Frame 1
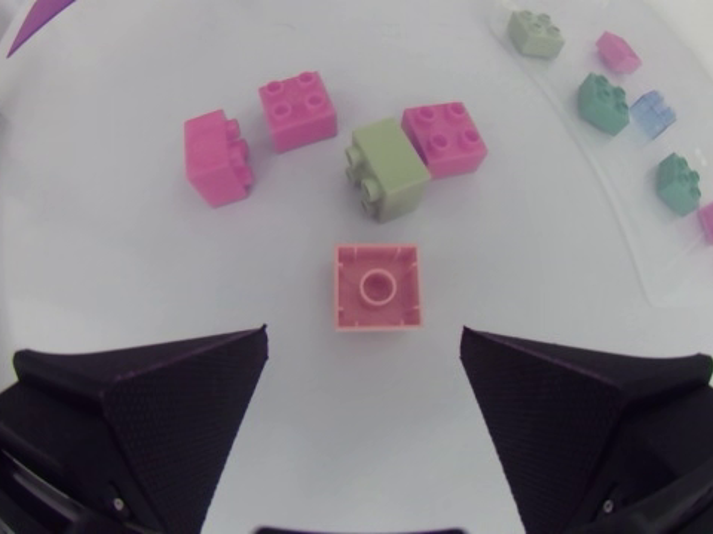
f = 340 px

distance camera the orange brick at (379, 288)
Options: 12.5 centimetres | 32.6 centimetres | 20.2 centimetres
12.5 centimetres
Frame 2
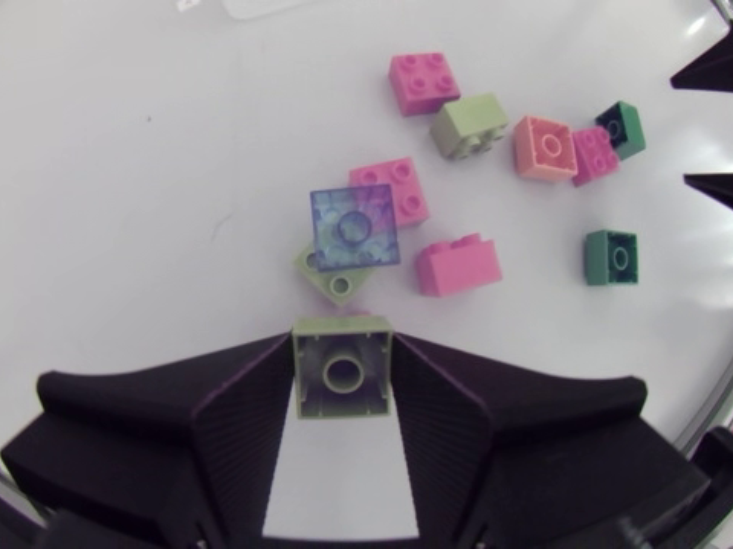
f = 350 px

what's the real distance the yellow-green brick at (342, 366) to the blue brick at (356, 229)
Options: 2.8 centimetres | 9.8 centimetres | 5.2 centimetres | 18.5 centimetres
5.2 centimetres
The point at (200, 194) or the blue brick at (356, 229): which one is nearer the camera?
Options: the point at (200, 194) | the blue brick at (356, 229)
the blue brick at (356, 229)
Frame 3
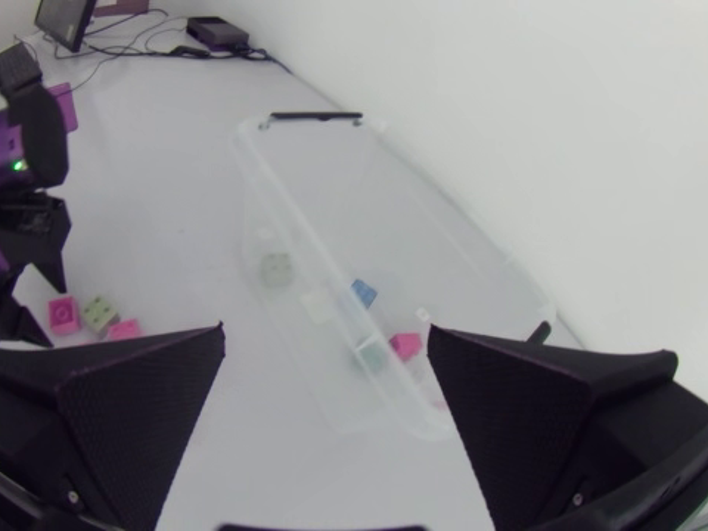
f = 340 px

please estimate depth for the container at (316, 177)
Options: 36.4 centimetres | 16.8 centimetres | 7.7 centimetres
36.4 centimetres
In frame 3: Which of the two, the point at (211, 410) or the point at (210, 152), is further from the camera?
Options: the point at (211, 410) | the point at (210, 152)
the point at (210, 152)
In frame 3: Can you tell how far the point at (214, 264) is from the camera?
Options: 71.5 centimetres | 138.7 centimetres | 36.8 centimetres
36.8 centimetres
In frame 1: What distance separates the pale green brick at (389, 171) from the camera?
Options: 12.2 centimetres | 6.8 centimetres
12.2 centimetres
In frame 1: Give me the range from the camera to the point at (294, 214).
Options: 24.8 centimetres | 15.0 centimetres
15.0 centimetres
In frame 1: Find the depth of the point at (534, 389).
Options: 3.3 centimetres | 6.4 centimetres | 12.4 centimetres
6.4 centimetres
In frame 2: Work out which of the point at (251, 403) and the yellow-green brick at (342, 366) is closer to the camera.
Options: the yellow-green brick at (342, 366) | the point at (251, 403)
the point at (251, 403)
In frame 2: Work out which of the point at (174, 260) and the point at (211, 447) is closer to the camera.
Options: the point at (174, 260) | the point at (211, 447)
the point at (211, 447)
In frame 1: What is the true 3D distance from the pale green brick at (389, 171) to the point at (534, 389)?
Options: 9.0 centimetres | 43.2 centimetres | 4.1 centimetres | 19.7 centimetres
9.0 centimetres
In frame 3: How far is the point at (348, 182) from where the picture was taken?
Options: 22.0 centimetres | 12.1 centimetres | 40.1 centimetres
40.1 centimetres
